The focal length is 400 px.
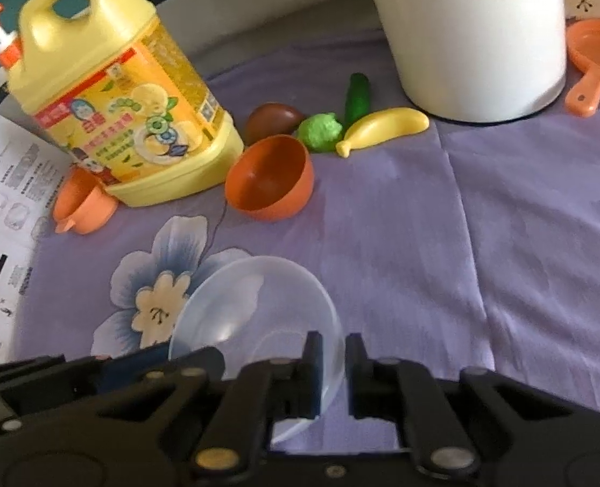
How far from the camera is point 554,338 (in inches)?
6.77

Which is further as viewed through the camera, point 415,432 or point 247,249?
point 247,249

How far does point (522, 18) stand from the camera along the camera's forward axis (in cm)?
19.4

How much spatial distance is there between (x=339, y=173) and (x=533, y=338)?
0.580ft

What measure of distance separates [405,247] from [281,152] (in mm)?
118

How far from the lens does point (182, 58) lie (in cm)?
28.4

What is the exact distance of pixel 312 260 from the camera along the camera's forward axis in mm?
264

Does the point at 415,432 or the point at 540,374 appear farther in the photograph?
the point at 540,374

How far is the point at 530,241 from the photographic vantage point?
0.20 m

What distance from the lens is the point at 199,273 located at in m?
0.30

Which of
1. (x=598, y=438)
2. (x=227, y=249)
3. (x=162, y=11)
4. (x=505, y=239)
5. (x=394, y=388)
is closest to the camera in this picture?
(x=598, y=438)

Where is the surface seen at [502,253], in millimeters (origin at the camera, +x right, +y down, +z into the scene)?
(116, 6, 209)

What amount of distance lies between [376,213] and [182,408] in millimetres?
209

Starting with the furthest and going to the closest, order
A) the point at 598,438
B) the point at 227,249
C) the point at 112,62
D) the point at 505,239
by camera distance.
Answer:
the point at 227,249, the point at 112,62, the point at 505,239, the point at 598,438

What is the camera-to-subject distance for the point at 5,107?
0.51 metres

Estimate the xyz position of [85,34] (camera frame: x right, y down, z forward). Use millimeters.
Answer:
(-151, -142, 219)

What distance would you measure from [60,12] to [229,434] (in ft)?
1.81

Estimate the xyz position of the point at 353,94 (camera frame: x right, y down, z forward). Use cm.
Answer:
(4.4, -12.7, 32.2)

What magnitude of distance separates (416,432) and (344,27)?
0.40 meters

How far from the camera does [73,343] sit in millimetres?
333

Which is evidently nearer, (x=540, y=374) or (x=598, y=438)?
(x=598, y=438)

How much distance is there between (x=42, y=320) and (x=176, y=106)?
0.29 metres

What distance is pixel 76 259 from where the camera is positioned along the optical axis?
1.309 ft
